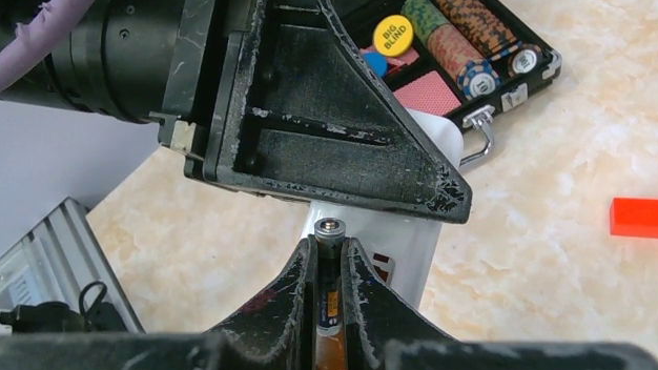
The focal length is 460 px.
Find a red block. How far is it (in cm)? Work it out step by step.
Pixel: (651, 219)
Opposite edges: (648, 236), (649, 199)
Size in the image = √((649 − 648)² + (236 − 199)²) = 37 px
True size ≈ 3.1 cm
Distance = focal length × true size ÷ size in the image = 460 × 3.1 ÷ 37 = 38.5 cm
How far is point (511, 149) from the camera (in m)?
0.463
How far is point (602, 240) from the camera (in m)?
0.393
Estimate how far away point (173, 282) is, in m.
0.528
